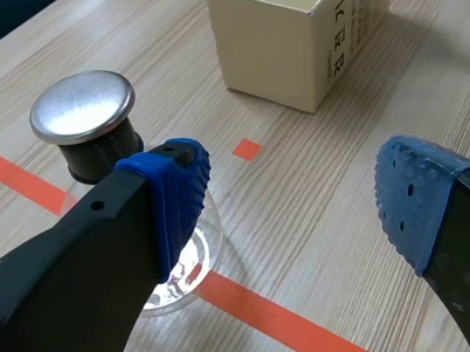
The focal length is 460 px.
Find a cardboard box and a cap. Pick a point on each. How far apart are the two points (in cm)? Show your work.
Cardboard box: pixel (295, 15), depth ≈ 34.0 cm
Cap: pixel (87, 103), depth ≈ 21.4 cm
Difference across the image ≈ 13.1 cm
Depth difference = 34.0 − 21.4 = 12.6 cm
Straight-line distance = √(difference across the image² + depth difference²) = √(13.1² + 12.6²) = 18.2 cm
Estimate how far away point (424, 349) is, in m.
0.263
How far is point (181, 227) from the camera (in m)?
0.127
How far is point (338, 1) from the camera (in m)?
0.365
